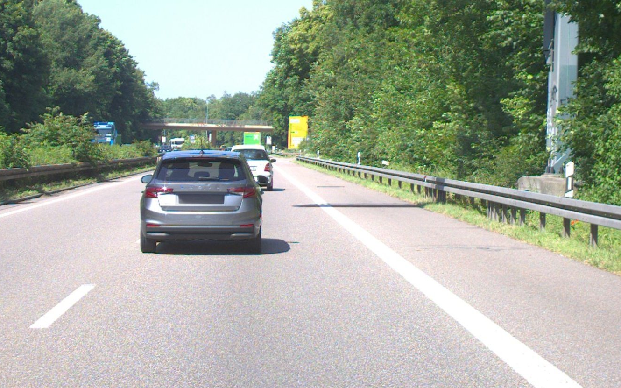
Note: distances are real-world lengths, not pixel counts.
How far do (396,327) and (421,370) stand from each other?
253 centimetres

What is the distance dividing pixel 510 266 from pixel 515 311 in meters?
5.44

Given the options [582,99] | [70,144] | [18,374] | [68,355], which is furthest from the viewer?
[70,144]

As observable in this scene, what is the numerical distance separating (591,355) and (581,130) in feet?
72.2

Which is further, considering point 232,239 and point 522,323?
point 232,239

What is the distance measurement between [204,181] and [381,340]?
8.68 metres

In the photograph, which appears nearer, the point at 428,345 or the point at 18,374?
the point at 18,374

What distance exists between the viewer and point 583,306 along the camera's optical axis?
15.2m

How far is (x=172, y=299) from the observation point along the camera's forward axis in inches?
608

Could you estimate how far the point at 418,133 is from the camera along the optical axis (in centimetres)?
6290

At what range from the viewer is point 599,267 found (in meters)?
20.2

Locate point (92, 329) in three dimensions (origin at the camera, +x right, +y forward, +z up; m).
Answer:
(-1.76, 12.87, -1.08)

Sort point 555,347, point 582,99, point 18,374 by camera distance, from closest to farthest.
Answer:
1. point 18,374
2. point 555,347
3. point 582,99

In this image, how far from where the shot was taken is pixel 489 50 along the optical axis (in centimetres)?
5479

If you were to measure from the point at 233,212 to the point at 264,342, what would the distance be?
8.79 m

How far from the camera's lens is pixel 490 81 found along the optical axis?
177 feet

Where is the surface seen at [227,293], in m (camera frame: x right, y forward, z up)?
(-0.84, 16.12, -0.99)

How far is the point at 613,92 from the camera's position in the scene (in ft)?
104

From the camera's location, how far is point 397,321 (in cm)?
1387

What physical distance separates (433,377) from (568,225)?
1861 centimetres

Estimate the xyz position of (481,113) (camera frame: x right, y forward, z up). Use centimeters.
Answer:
(575, 5396, 271)

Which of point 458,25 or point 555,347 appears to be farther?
point 458,25

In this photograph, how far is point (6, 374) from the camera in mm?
10483
